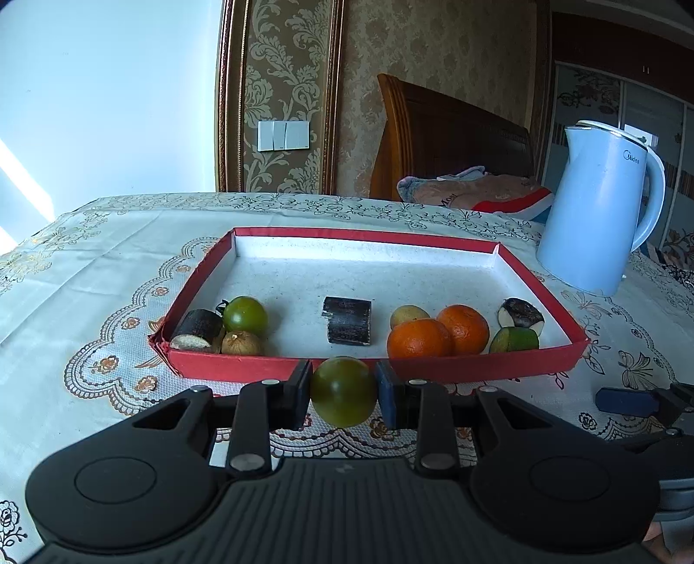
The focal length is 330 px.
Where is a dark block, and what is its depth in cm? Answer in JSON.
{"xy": [347, 320], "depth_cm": 22.1}
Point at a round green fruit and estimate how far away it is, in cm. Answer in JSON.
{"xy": [343, 382], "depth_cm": 13.1}
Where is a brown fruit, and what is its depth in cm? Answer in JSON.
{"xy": [241, 343], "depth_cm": 19.3}
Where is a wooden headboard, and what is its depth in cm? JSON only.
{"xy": [456, 139], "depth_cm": 134.5}
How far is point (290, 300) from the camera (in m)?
0.28
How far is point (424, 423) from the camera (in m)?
0.08
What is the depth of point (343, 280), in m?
0.32
